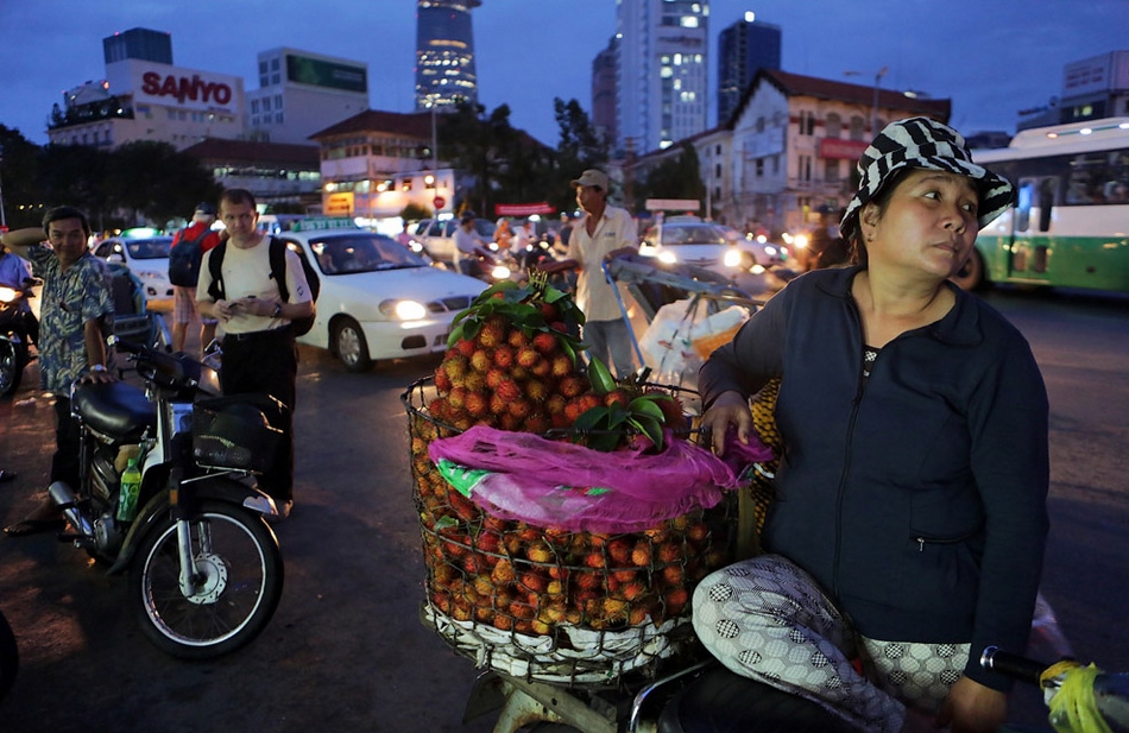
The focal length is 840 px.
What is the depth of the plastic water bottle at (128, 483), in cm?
403.5
